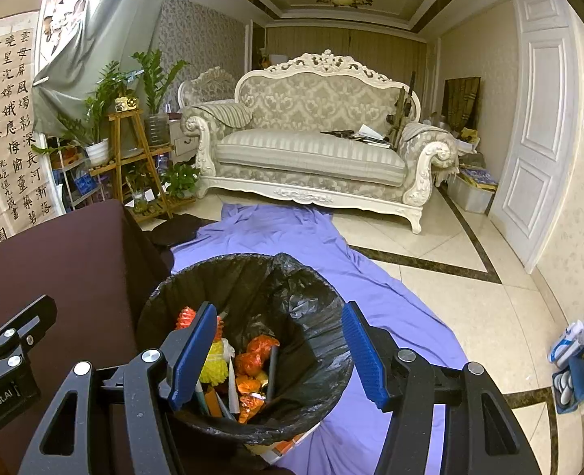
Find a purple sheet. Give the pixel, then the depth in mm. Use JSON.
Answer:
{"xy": [380, 291], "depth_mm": 1069}

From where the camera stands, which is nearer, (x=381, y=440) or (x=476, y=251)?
(x=381, y=440)

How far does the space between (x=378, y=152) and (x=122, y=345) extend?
4.949ft

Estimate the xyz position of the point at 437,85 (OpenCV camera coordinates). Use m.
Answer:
(2.600, -2.692, 3.270)

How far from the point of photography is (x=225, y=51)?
3160mm

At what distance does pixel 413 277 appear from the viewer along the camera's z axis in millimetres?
1174

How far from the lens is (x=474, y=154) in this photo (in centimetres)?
199.9

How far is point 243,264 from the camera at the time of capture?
0.378 m

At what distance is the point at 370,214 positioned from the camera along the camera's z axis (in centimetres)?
167.7

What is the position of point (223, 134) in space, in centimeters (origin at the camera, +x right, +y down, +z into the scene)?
(-46.7, -71.6, 158.7)

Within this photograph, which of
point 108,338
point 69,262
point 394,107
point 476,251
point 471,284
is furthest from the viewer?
point 394,107

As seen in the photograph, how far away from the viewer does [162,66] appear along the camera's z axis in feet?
7.021

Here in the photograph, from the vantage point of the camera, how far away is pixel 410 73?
3.747 meters

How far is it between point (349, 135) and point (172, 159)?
1728 millimetres

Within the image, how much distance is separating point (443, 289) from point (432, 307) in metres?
0.169

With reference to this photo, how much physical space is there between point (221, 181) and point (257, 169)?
279 millimetres

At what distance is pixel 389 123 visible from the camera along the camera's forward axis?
1732mm

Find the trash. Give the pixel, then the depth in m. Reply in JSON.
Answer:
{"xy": [246, 360], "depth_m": 0.349}

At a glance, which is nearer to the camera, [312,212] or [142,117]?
[142,117]
